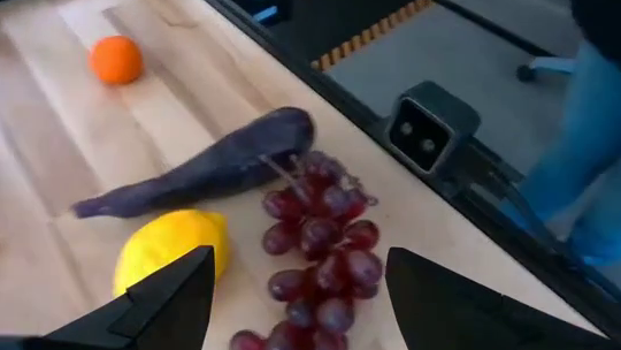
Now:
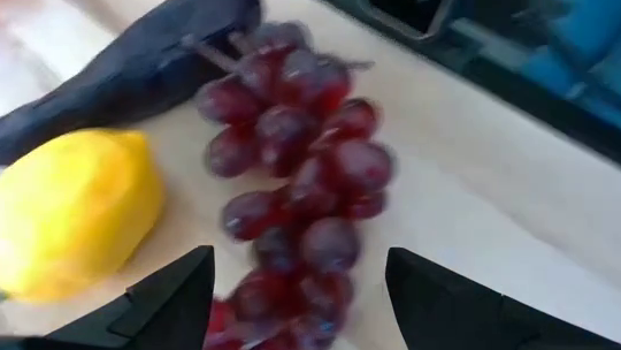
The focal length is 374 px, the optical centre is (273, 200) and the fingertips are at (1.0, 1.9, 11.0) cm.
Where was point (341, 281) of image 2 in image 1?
[339, 338]
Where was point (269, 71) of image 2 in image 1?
[313, 192]
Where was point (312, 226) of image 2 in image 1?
[325, 301]
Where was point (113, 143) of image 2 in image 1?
[206, 221]
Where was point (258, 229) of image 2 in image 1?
[291, 296]
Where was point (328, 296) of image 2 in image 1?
[329, 347]
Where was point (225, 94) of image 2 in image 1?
[282, 201]
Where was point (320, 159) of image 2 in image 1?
[336, 258]
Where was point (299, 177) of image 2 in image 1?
[322, 267]
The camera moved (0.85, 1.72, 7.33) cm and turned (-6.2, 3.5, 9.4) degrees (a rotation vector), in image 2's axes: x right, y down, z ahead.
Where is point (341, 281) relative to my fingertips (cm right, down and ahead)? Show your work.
Match in image 1: (339, 338)
Lens distortion: small
Corrected for the turn = (339, 338) rotated by (6.2, -3.5, -9.4) degrees = (332, 283)
Parallax in x = 332 − 341 = -9 px, too small to triangulate
Depth by eye ≈ 11.0 cm
Right of the camera = (x − centre x) × depth ÷ focal length = (341 − 273) × 11.0 ÷ 374 = 2.0 cm
Down from the camera = (y − centre y) × depth ÷ focal length = (281 − 200) × 11.0 ÷ 374 = 2.4 cm
From the fingertips = (right, down, depth) − fingertips = (2.0, 2.4, 11.0) − (1.0, 1.9, 11.0) = (1.0, 0.5, 0.0) cm
Between the fingers? yes
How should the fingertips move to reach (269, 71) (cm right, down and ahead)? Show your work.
Match in image 1: (313, 192)
Lens distortion: small
Corrected for the turn = (313, 192) rotated by (6.2, -3.5, -9.4) degrees = (285, 147)
Parallax in y = 147 − 71 = 76 px
Pixels from centre = 147 − 200 = -53 px
Depth = (focal length × move down − pixels from centre × move ahead) ÷ parallax = (374 × 1.72 − (-53) × 7.33) ÷ 76 = (643.28 − (-388.49)) ÷ 76 = 1031.77 ÷ 76 = 13.6 cm
Right of the camera = (x − centre x) × depth ÷ focal length = (269 − 273) × 13.6 ÷ 374 = -0.1 cm
Down from the camera = (y − centre y) × depth ÷ focal length = (71 − 200) × 13.6 ÷ 374 = -4.7 cm
From the fingertips = (right, down, depth) − fingertips = (-0.1, -4.7, 13.6) − (1.0, 1.9, 11.0) = (-1.1, -6.6, 2.6) cm
Between the fingers? no
